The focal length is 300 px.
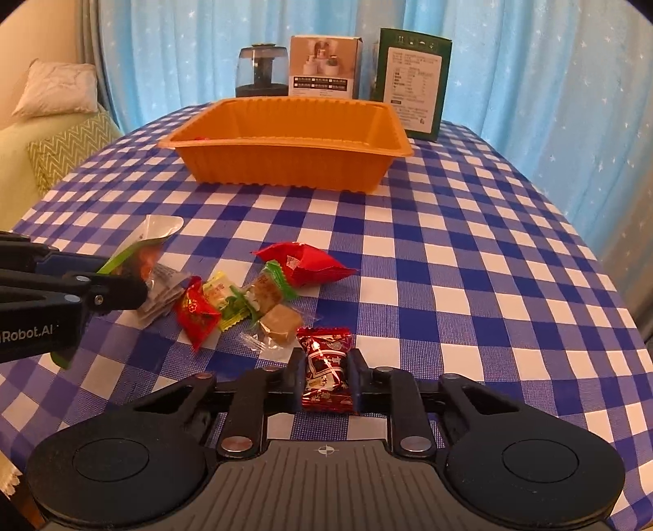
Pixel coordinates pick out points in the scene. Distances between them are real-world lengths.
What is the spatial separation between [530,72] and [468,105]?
0.740 ft

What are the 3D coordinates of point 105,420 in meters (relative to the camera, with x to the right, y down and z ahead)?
(-0.054, 0.034, 0.054)

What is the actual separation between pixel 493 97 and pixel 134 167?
86.9 centimetres

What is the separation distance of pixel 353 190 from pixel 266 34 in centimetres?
79.2

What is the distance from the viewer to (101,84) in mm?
934

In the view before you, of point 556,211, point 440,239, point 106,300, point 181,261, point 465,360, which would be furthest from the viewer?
point 556,211

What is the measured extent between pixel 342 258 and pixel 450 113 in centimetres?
70.3

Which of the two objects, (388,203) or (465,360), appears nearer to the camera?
(465,360)

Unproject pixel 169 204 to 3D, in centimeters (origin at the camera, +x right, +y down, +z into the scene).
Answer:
(-17.5, -8.7, 30.1)

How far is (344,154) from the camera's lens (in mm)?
282

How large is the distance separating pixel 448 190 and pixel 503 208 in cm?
7.7

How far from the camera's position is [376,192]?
1.095 ft

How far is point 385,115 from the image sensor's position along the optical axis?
0.389 meters

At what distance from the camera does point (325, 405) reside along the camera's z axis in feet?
0.454

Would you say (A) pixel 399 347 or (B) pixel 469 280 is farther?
(B) pixel 469 280

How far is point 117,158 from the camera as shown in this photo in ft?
1.355

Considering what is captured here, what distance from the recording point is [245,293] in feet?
0.601

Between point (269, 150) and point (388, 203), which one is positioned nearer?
point (269, 150)

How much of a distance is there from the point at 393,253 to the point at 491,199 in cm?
20.6

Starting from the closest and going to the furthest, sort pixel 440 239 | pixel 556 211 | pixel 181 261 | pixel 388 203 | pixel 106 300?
pixel 106 300, pixel 181 261, pixel 440 239, pixel 388 203, pixel 556 211

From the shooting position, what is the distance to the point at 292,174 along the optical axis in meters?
0.315

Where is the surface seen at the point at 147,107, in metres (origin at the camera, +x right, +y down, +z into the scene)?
(-0.810, -0.793, 1.039)

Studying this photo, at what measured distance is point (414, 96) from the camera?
1.464 feet
